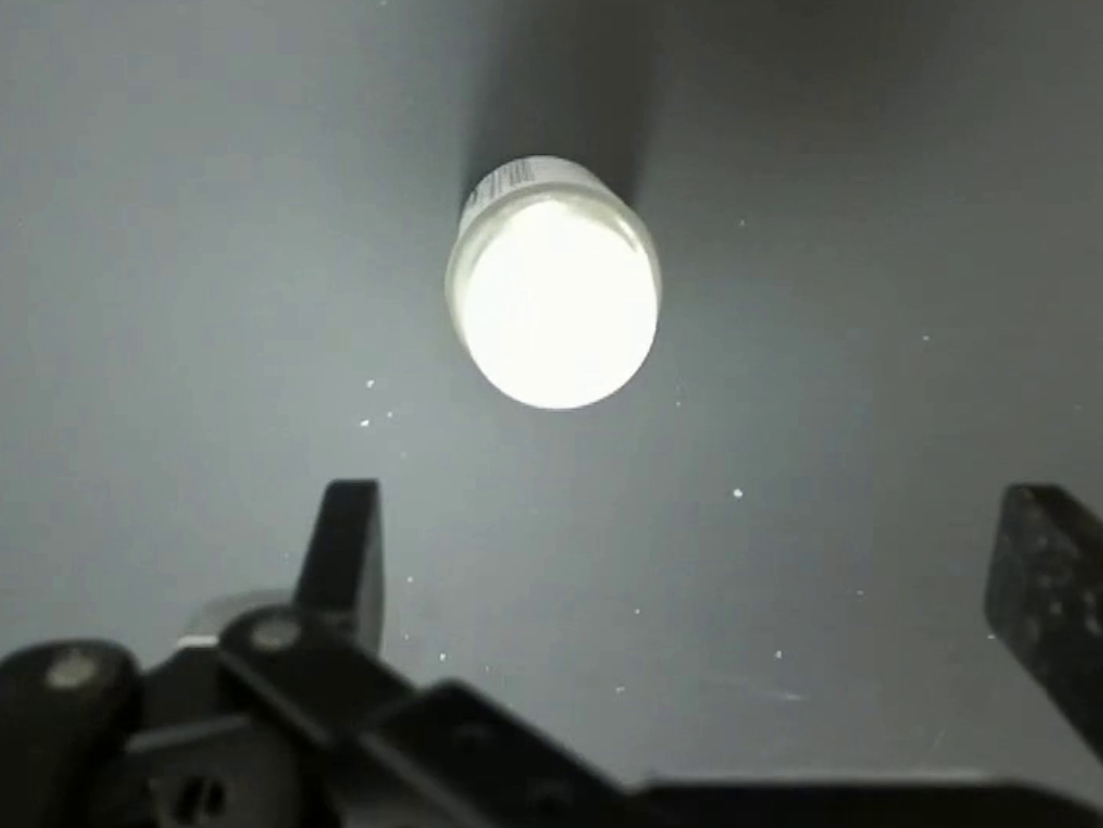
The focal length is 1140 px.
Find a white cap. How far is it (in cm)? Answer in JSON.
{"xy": [555, 271], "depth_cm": 24.1}
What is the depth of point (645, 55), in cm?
33.1
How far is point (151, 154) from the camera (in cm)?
33.9
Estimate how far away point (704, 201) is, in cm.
34.3
